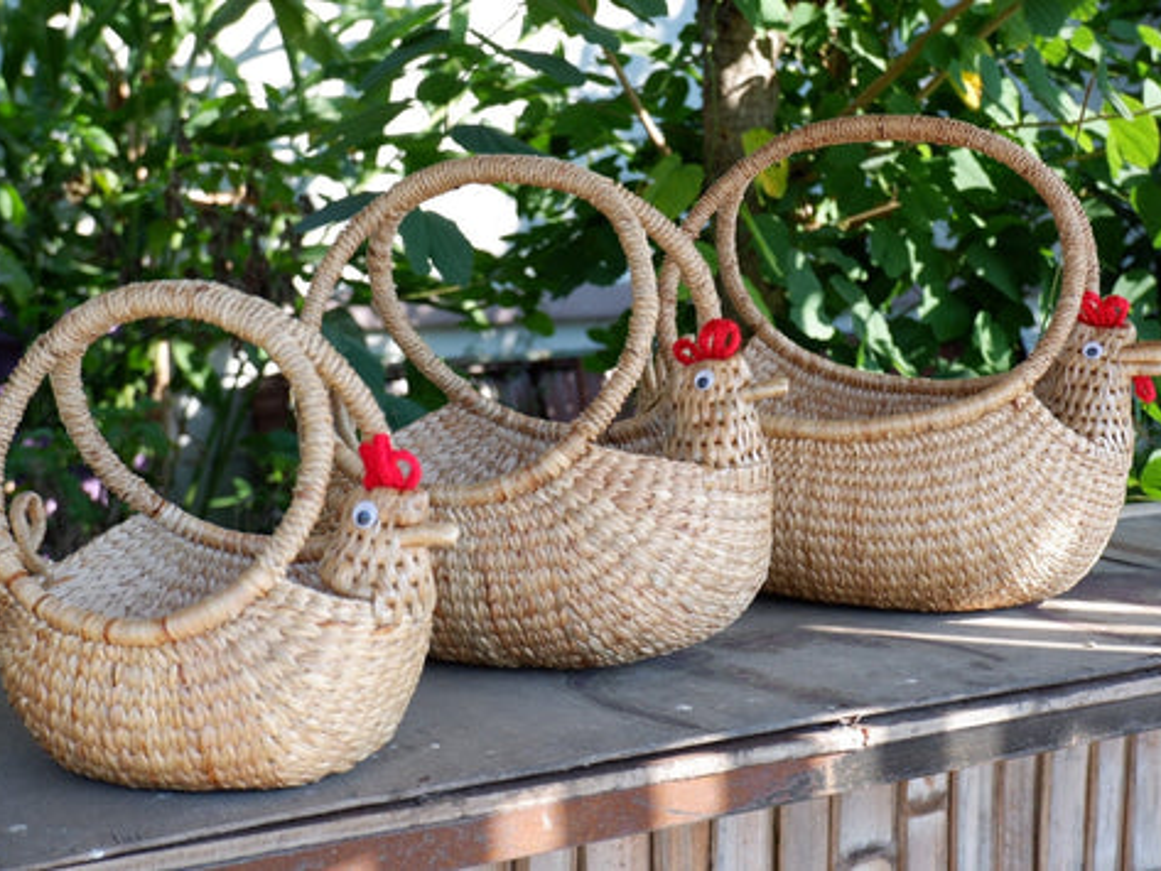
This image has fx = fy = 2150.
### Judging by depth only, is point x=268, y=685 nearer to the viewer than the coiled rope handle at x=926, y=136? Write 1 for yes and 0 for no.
1

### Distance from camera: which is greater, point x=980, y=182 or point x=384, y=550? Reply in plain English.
It would be point x=980, y=182.

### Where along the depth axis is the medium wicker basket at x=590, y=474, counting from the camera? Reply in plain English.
Around 4.4 feet.

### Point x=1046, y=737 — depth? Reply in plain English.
4.4 feet from the camera.

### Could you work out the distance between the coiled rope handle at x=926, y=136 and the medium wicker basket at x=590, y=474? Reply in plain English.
Just about 1.3 feet.

